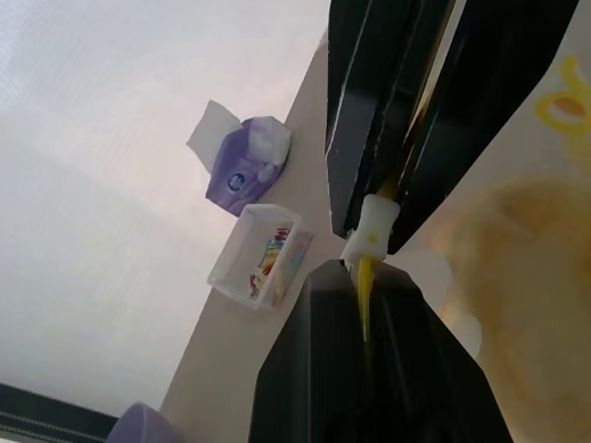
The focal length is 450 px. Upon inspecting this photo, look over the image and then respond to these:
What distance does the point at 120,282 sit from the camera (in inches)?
31.11

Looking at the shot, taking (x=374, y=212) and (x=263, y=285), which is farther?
(x=263, y=285)

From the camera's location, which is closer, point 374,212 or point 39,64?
point 374,212

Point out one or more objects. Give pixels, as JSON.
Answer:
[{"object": "clear plastic bag", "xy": [564, 178]}, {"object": "orange snack", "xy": [552, 316]}]

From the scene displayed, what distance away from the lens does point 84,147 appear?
2.469 feet

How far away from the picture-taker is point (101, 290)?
780mm

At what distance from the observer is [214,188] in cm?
66.4

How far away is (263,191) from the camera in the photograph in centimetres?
64.6

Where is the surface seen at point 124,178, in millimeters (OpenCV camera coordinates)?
(-291, -73, 780)

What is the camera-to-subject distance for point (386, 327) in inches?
2.60

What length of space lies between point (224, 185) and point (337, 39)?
0.594 meters

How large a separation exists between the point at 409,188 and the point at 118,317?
0.804 m

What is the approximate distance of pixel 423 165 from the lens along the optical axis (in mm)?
75

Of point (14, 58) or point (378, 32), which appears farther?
point (14, 58)

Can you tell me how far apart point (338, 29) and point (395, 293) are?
4.2 centimetres

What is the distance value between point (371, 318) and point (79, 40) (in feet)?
2.614

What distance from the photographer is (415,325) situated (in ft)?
0.217

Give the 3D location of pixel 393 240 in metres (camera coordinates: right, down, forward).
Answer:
(0.019, 0.004, 0.087)
